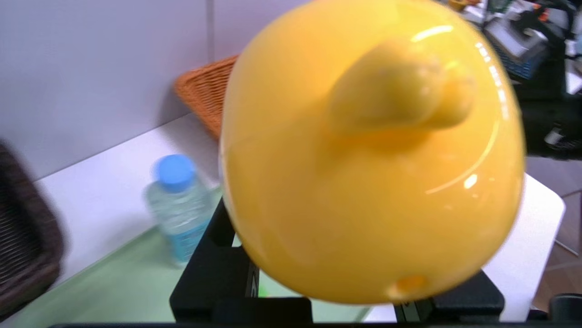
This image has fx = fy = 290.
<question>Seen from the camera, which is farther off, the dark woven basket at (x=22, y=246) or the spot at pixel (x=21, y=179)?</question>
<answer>It would be the dark woven basket at (x=22, y=246).</answer>
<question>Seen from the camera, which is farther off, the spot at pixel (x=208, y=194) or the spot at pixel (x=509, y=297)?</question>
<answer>It would be the spot at pixel (x=509, y=297).</answer>
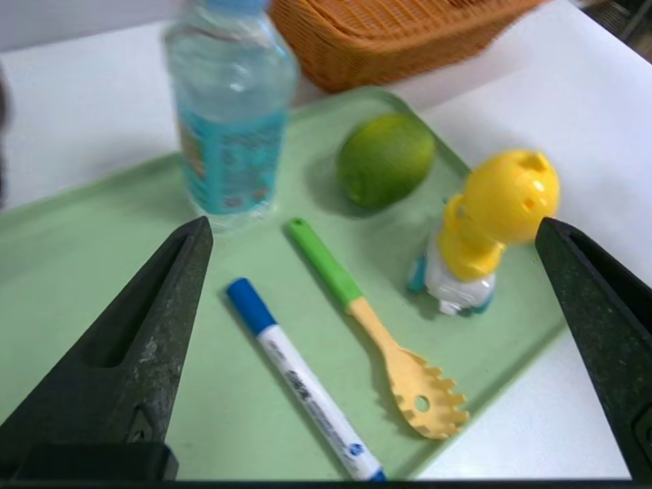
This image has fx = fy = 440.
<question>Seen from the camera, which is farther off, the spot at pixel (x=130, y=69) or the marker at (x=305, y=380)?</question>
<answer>It would be the spot at pixel (x=130, y=69).</answer>
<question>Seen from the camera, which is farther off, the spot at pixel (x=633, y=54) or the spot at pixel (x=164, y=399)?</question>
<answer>It would be the spot at pixel (x=633, y=54).</answer>
